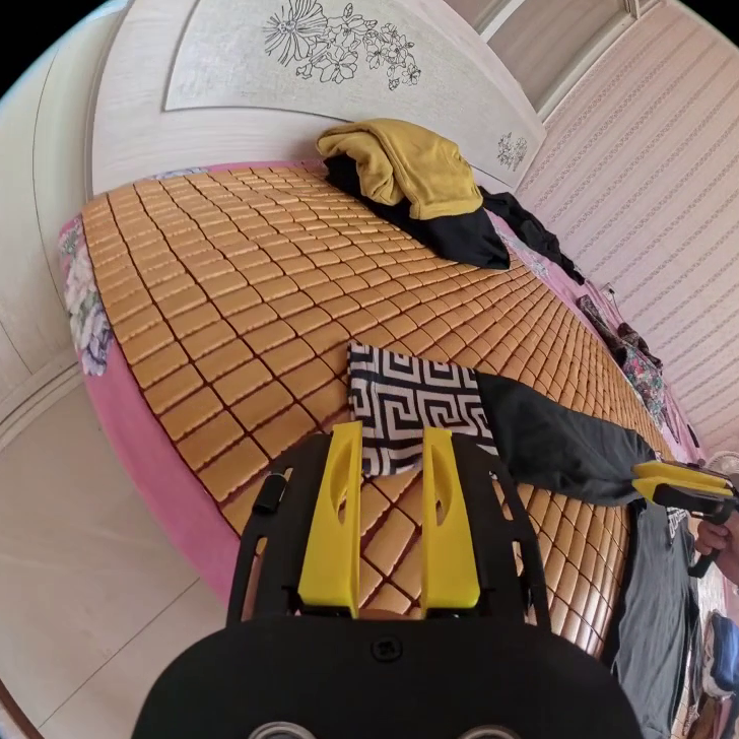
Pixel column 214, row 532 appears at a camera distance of 122mm.
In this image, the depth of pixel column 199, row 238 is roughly 255mm.
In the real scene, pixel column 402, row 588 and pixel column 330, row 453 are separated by 110mm, point to point.
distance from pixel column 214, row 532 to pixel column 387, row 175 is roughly 477mm
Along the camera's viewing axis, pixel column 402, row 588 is 136mm out.
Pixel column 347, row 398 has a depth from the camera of 202mm.
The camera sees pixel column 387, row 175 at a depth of 392mm.
